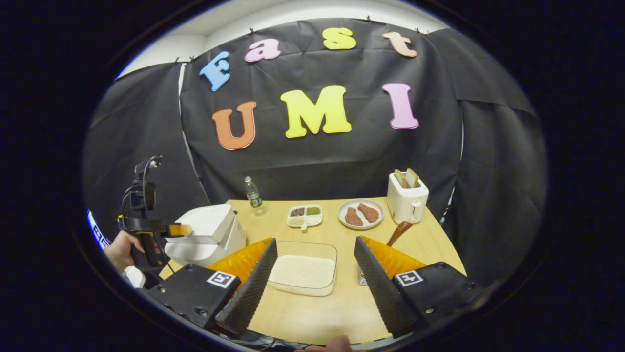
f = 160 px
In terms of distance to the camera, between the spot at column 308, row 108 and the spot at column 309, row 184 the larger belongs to the spot at column 309, row 184.
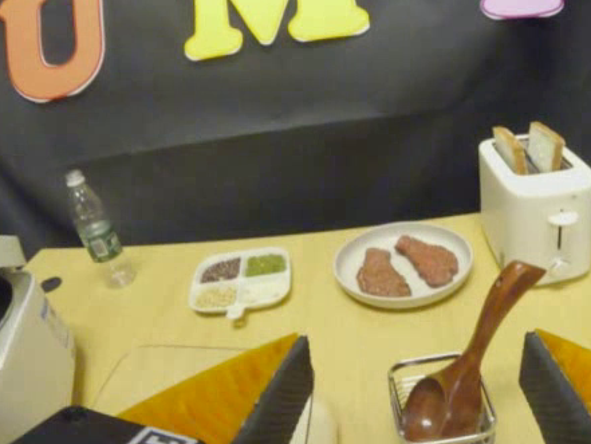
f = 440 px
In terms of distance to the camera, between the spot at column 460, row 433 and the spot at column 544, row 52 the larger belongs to the spot at column 544, row 52.
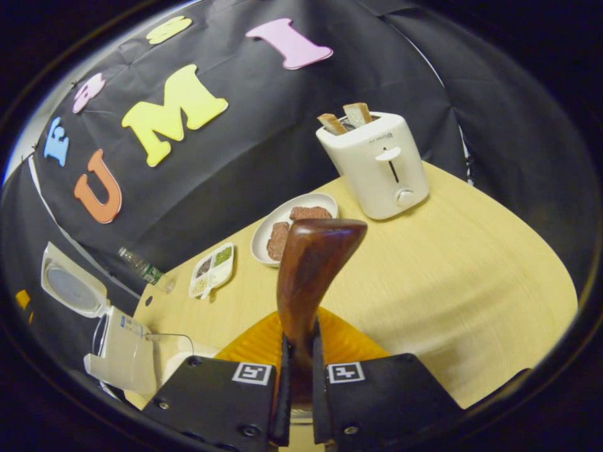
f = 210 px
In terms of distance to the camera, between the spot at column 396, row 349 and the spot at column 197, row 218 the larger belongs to the spot at column 197, row 218.
